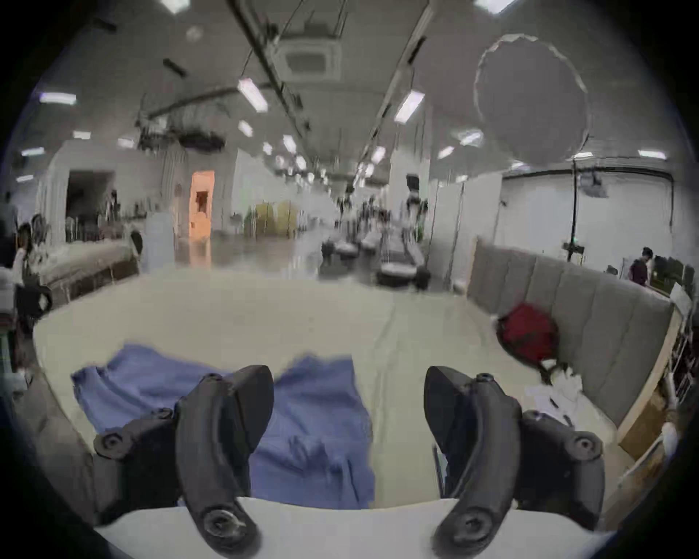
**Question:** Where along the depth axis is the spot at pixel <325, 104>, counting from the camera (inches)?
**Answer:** Around 207.6in.

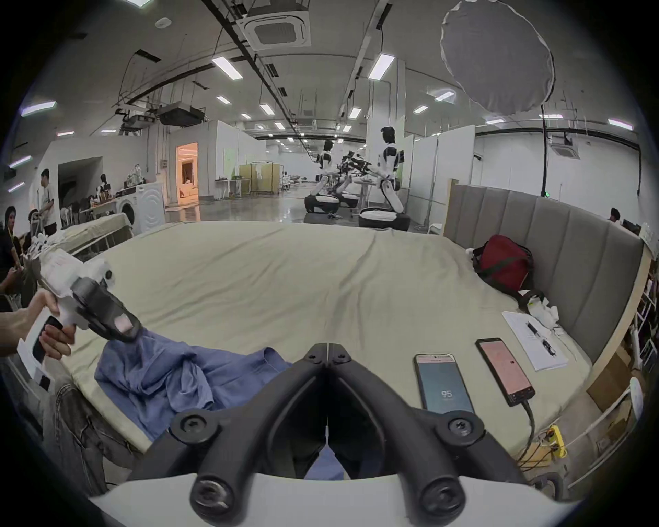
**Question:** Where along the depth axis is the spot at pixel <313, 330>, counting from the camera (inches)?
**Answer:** Around 13.4in.

